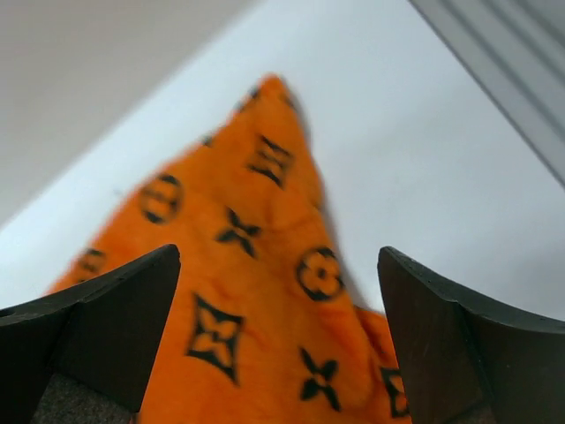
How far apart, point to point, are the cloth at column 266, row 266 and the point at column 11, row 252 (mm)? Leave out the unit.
673
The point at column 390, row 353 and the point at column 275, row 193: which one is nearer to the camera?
point at column 390, row 353
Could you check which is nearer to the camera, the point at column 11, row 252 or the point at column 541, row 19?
point at column 541, row 19
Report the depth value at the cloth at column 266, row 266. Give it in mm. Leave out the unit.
323
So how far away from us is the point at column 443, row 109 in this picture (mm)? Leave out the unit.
344
